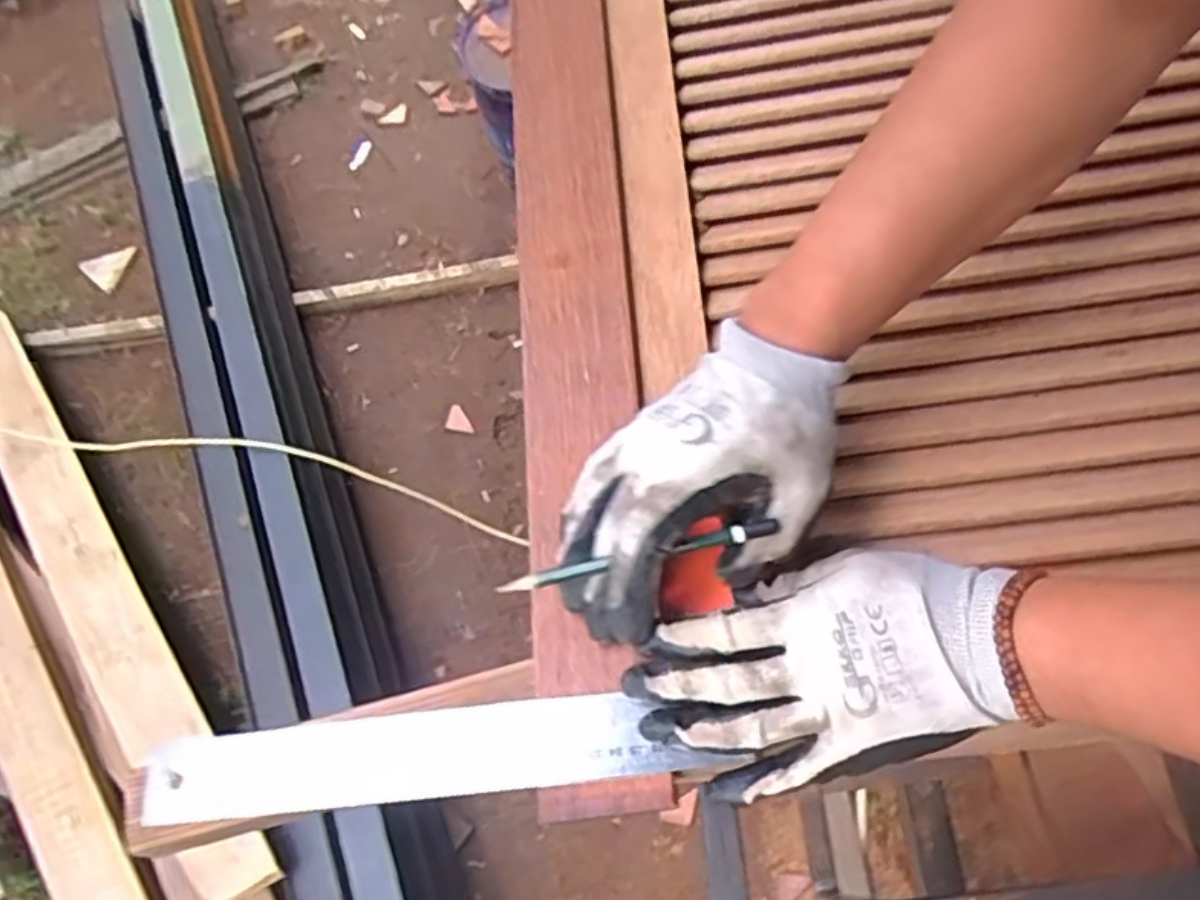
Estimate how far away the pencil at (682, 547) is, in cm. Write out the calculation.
Edge pixels: (496, 593), (776, 522)
Physical size parallel to the image plane ≈ 13.2 cm
Size in pixels = √((776 − 496)² + (593 − 522)²) = 289 px
Focal length ≈ 850 px
Distance from the camera = focal length × physical size / size in pixels = 850 × 13.2 / 289 = 38.8 cm
